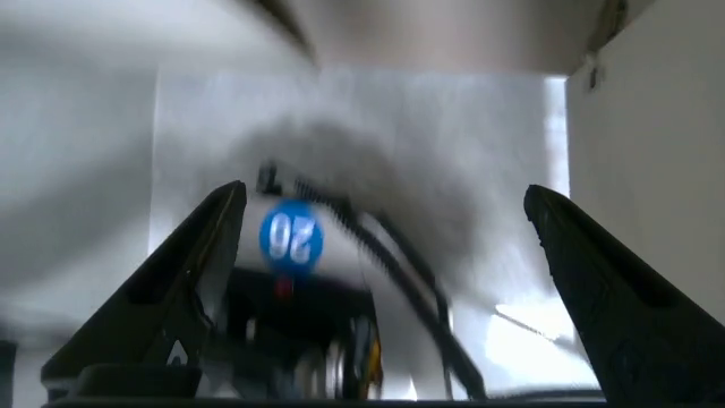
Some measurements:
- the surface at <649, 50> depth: 334 millimeters.
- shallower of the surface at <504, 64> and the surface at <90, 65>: The surface at <504, 64>.
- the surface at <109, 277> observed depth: 813 millimeters.
